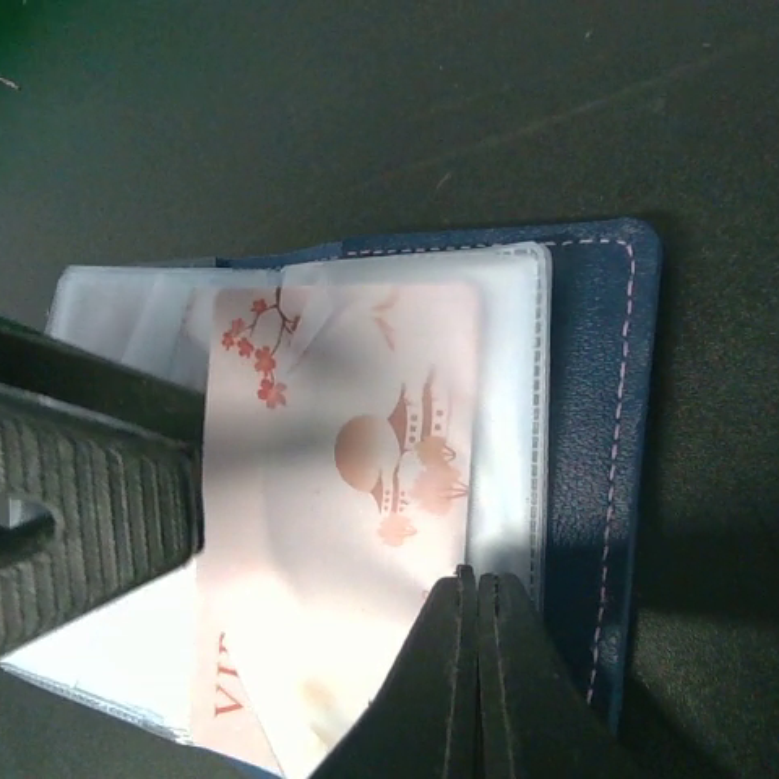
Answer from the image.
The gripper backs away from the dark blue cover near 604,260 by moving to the left.
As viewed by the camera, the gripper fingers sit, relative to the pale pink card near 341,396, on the right.
